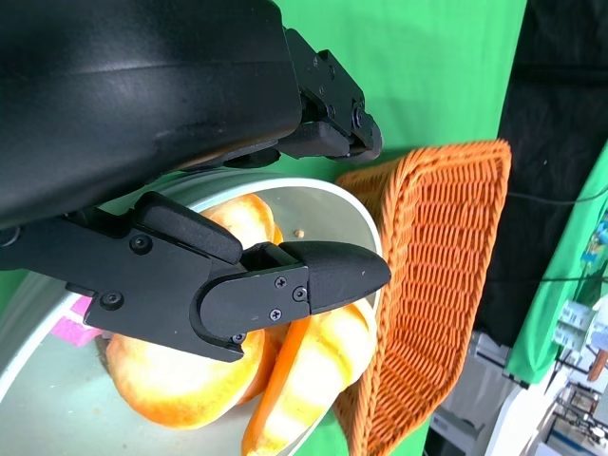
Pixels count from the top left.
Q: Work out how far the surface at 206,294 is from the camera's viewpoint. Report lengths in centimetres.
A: That's 8.9 centimetres.
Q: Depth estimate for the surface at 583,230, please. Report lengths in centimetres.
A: That's 73.3 centimetres.
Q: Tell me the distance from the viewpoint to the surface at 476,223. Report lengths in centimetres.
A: I'd say 37.4 centimetres.
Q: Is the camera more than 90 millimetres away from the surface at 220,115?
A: no
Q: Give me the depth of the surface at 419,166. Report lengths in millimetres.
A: Around 241 millimetres.
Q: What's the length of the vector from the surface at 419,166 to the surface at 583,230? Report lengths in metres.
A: Just about 0.686 metres.
